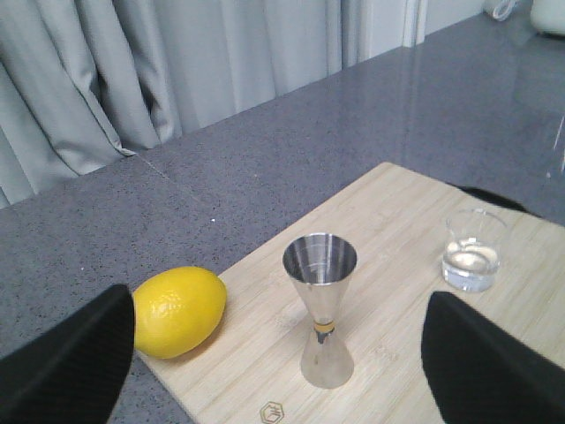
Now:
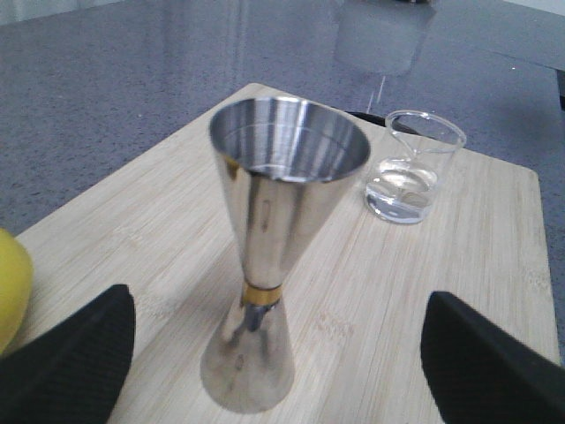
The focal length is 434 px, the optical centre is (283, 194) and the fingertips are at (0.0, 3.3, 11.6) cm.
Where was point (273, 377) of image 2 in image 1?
[333, 372]
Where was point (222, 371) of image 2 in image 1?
[308, 362]
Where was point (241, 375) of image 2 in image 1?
[317, 367]
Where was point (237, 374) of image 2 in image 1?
[315, 365]
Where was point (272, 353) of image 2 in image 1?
[332, 359]
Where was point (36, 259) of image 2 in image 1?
[230, 286]
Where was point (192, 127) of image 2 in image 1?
[330, 203]
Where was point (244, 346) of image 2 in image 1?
[317, 352]
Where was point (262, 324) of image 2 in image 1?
[324, 342]
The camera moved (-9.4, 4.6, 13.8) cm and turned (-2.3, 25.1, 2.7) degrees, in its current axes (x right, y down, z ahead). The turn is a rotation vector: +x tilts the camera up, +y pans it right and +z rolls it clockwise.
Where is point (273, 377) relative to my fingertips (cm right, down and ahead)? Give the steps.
Same point in image 1: (333, 372)
Lens distortion: small
Corrected for the turn = (333, 372) rotated by (2.3, -25.1, -2.7) degrees = (147, 361)
Disparity in x = 147 − 273 = -126 px
Pixels from centre = 147 − 283 = -136 px
Depth = (focal length × move right − pixels from centre × move ahead) ÷ disparity = (434 × (-9.4) − (-136) × 13.8) ÷ (-126) = (-4079.6 − (-1876.8)) ÷ (-126) = -2202.8 ÷ (-126) = 17.5 cm
Right of the camera = (x − centre x) × depth ÷ focal length = (273 − 283) × 17.5 ÷ 434 = -0.4 cm
Down from the camera = (y − centre y) × depth ÷ focal length = (377 − 194) × 17.5 ÷ 434 = 7.4 cm
Offset = (right, down, depth) − fingertips = (-0.4, 7.4, 17.5) − (0.0, 3.3, 11.6) = (-0.4, 4.1, 5.9) cm
If I closed now, would that point be between the fingertips? no
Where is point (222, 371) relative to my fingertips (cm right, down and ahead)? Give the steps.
Same point in image 1: (308, 362)
Lens distortion: small
Corrected for the turn = (308, 362) rotated by (2.3, -25.1, -2.7) degrees = (119, 356)
Disparity in x = 119 − 222 = -103 px
Pixels from centre = 119 − 283 = -164 px
Depth = (focal length × move right − pixels from centre × move ahead) ÷ disparity = (434 × (-9.4) − (-164) × 13.8) ÷ (-103) = (-4079.6 − (-2263.2)) ÷ (-103) = -1816.4 ÷ (-103) = 17.6 cm
Right of the camera = (x − centre x) × depth ÷ focal length = (222 − 283) × 17.6 ÷ 434 = -2.5 cm
Down from the camera = (y − centre y) × depth ÷ focal length = (371 − 194) × 17.6 ÷ 434 = 7.2 cm
Offset = (right, down, depth) − fingertips = (-2.5, 7.2, 17.6) − (0.0, 3.3, 11.6) = (-2.5, 3.9, 6.0) cm
If I closed now, would that point be between the fingertips? no
